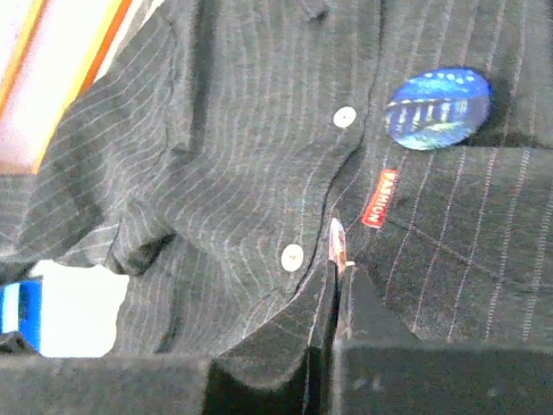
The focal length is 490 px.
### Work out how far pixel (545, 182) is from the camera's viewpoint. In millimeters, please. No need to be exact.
152

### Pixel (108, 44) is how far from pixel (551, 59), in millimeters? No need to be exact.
393

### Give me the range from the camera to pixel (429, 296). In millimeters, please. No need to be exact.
162

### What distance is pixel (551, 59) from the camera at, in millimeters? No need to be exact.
165

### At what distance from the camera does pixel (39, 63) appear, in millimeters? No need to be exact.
599

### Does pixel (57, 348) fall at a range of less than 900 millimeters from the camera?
yes

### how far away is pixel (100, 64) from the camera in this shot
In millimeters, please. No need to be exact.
471

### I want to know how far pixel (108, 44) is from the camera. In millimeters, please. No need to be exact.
461

